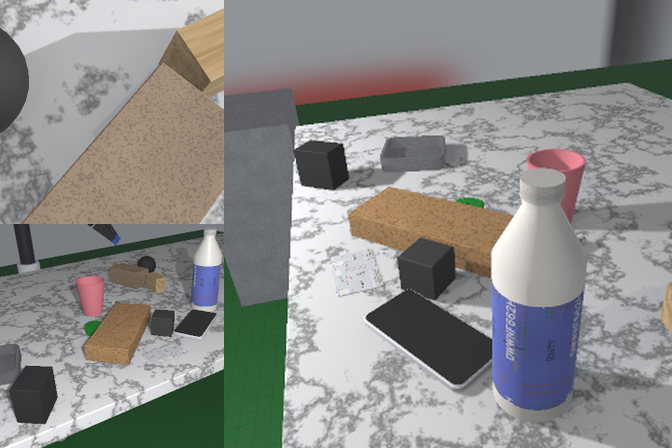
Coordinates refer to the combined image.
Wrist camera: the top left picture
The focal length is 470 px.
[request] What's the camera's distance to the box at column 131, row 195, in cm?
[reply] Approximately 21.7 centimeters.
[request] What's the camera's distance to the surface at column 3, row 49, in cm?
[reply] Approximately 22.4 centimeters.
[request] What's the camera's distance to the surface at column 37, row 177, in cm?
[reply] Approximately 26.6 centimeters.
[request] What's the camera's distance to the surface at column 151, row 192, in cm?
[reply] Approximately 21.9 centimeters.
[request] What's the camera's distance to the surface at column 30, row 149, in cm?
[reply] Approximately 27.0 centimeters.
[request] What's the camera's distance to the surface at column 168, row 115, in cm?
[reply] Approximately 23.1 centimeters.
